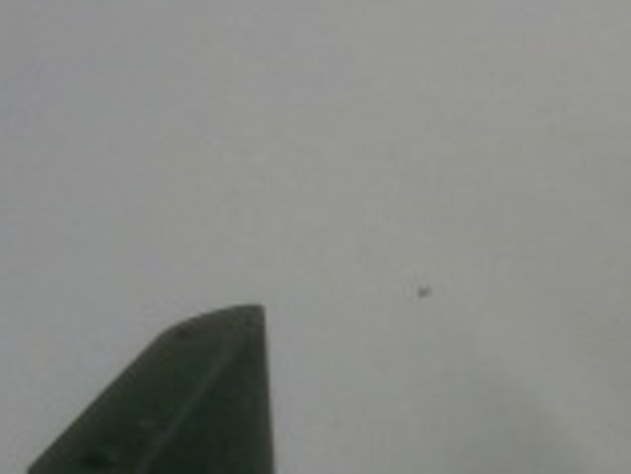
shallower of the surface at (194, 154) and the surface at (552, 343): the surface at (552, 343)
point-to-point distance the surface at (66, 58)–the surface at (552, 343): 160 mm
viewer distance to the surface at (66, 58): 261 mm
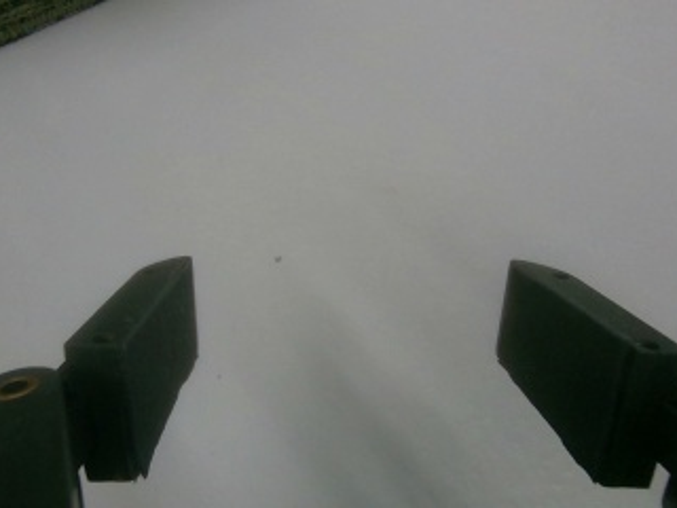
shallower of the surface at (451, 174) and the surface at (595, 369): the surface at (595, 369)
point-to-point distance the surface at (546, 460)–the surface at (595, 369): 94 mm
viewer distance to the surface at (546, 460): 153 mm
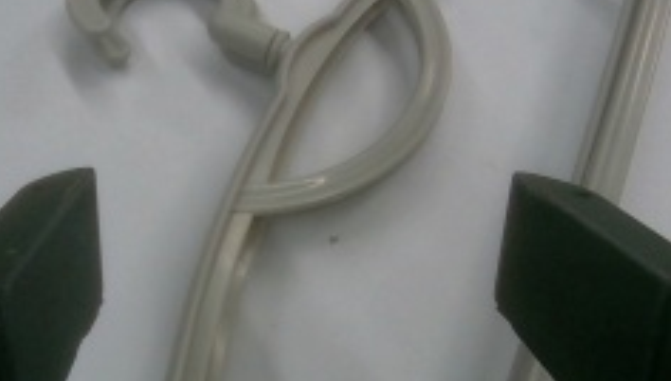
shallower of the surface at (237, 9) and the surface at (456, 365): the surface at (456, 365)
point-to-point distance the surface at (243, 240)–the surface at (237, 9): 95 mm
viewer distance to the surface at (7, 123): 195 mm
